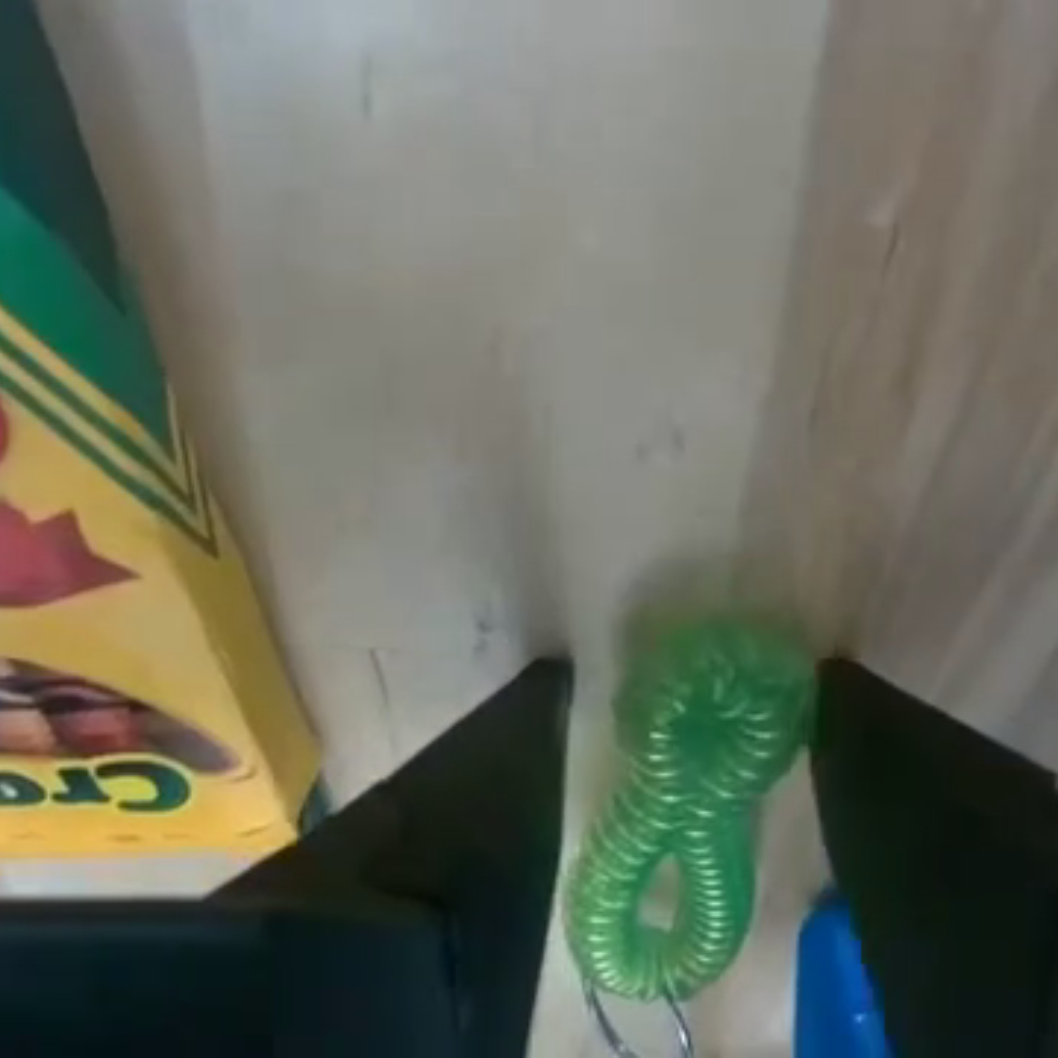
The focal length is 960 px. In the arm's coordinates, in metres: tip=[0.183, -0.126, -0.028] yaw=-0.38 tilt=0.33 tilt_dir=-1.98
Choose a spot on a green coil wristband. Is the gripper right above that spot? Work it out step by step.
Green coil wristband: pixel (680, 792)
Spot straight below the gripper: (696, 704)
Error right in the image: about -0.002 m
Error up in the image: about 0.000 m
Image right, in the arm's axes = (cos(yaw), sin(yaw)) = (cos(-0.38), sin(-0.38)) = (0.929, -0.371)
Image up, in the arm's axes = (-sin(yaw), cos(yaw)) = (0.371, 0.929)
Move = error right * image right + error up * image up = -0.002 * (0.929, -0.371) + 0.000 * (0.371, 0.929) = (-0.002, 0.001) m
New position = tip + move = (0.183, -0.126) + (-0.002, 0.001) = (0.181, -0.125) m
Length of the move = sqrt((-0.002)^2 + 0.001^2) = 0.002 m
Lined up (within 0.02 m)? 0.002 < 0.02, so yes
